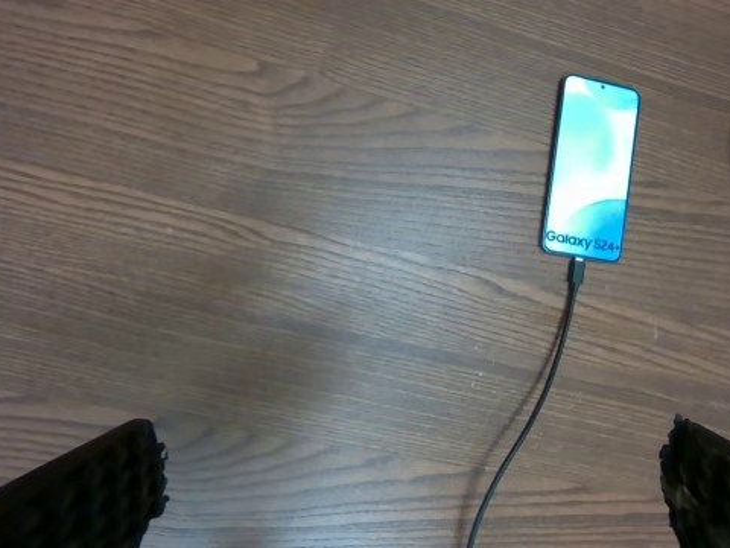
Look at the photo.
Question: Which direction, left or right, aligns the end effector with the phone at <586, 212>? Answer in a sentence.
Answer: To grasp the phone at <586, 212>, the jaws have to slide right.

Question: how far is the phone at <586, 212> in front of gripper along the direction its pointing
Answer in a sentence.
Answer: The remaining forward travel before the fingers are even with the phone at <586, 212> is 33.8 centimeters.

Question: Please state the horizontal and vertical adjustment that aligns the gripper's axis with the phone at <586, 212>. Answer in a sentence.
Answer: The in-plane displacement from the gripper axis to the phone at <586, 212> amounts to 16.2 centimeters right and 6.8 centimeters down.

